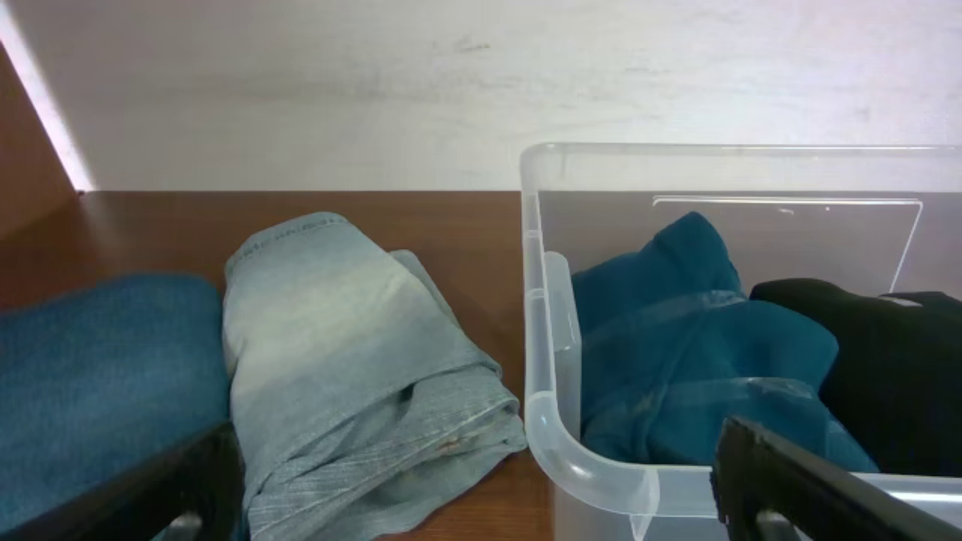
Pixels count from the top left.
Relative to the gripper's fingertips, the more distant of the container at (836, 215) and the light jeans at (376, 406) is the container.
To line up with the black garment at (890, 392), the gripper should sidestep right.
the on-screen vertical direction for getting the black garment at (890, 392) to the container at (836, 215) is up
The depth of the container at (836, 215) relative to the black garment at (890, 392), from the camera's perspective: farther.
